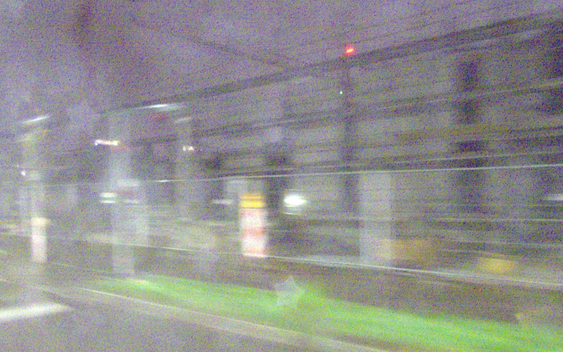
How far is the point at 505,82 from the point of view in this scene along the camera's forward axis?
15948mm

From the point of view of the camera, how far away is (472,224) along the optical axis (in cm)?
1728

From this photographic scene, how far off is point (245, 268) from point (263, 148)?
12789 millimetres

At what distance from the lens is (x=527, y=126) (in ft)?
55.7

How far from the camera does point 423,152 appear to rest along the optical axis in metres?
17.2

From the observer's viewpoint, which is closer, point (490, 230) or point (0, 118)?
point (490, 230)

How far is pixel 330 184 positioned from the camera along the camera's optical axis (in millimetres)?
20393

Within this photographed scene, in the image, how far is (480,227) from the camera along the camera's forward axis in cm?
1712

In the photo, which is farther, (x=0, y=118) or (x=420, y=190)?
(x=0, y=118)

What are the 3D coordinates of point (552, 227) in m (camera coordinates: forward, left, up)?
(19.06, -10.21, -1.93)

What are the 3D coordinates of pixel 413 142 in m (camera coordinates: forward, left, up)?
(18.53, -4.94, 1.22)

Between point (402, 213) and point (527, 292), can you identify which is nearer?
point (527, 292)

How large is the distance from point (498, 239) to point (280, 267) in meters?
10.1

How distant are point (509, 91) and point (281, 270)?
12.5m

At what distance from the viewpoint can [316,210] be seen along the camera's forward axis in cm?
2069

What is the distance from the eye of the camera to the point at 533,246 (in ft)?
53.0

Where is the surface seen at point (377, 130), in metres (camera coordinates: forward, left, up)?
(18.49, -3.58, 1.67)

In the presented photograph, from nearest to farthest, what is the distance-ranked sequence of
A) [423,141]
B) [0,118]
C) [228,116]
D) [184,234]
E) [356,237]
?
[184,234] < [423,141] < [356,237] < [228,116] < [0,118]

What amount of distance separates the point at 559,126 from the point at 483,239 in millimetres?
4186

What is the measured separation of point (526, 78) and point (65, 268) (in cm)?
1454

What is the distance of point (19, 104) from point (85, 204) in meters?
9.65

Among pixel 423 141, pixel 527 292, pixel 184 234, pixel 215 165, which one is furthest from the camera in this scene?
pixel 215 165

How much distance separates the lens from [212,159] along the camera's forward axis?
2511 centimetres
